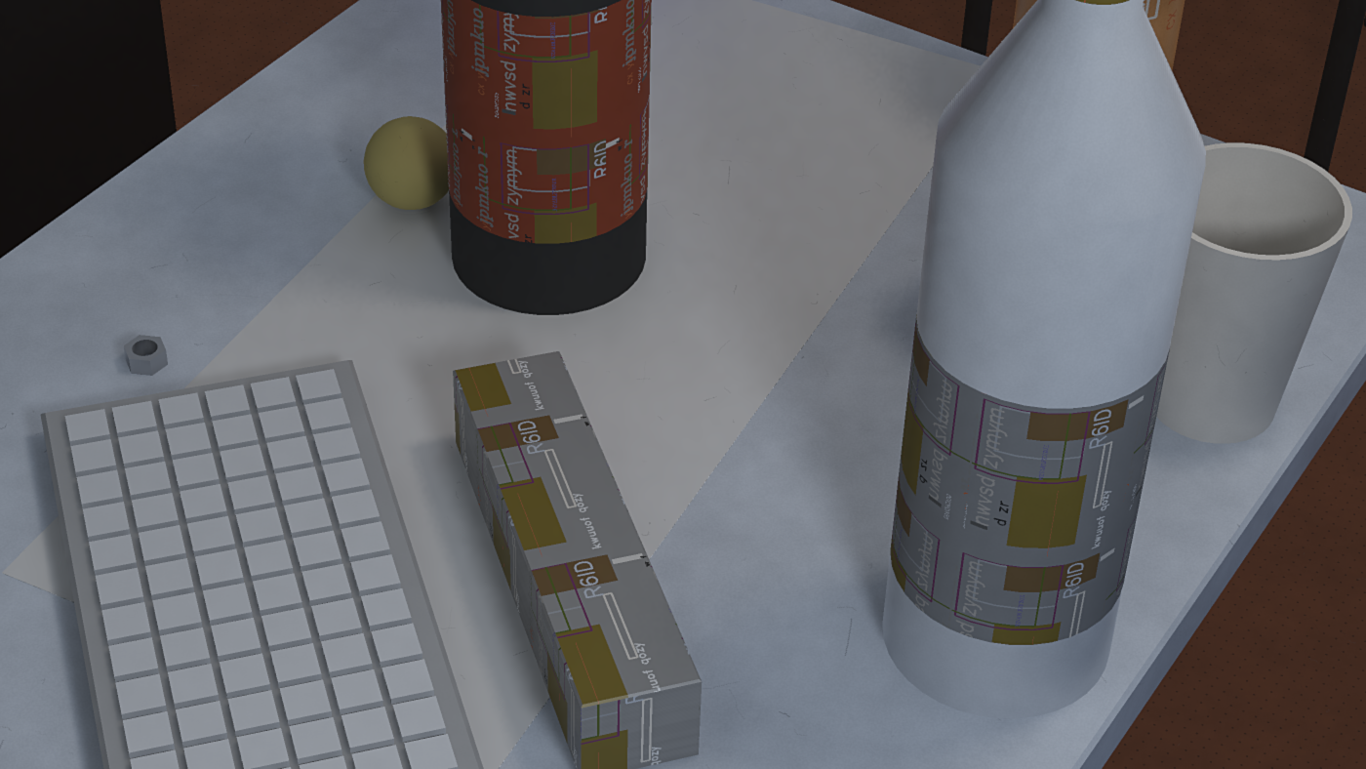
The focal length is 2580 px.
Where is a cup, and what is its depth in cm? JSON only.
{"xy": [1247, 294], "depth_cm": 101.9}
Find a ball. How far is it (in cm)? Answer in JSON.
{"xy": [408, 163], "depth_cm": 116.0}
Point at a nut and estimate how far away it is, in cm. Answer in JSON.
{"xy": [148, 349], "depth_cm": 110.7}
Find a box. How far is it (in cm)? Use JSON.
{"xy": [576, 567], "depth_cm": 96.0}
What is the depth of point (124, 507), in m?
1.012
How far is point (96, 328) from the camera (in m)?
1.121
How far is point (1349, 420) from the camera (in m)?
2.477
